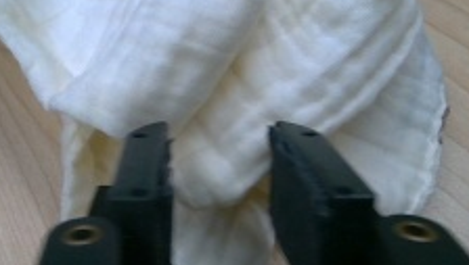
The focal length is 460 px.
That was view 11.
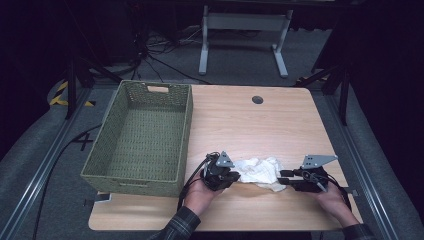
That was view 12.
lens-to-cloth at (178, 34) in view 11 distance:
3.9 in
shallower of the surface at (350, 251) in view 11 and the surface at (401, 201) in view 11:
the surface at (350, 251) in view 11
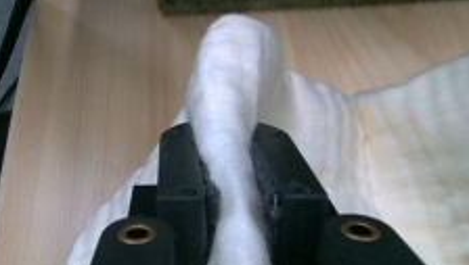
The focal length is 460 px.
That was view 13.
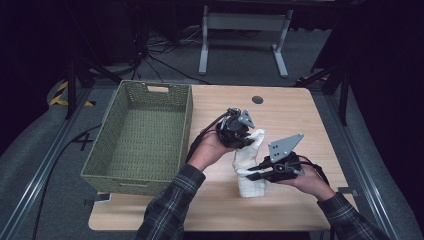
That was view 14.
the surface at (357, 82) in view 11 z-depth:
4.1 in
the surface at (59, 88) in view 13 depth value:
10.4 in
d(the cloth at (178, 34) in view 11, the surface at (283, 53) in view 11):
1.0 in
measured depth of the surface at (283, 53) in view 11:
4.2 in
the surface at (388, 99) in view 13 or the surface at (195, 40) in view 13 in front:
the surface at (388, 99) in view 13
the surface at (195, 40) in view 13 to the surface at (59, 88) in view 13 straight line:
3.6 in
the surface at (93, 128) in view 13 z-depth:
9.9 in
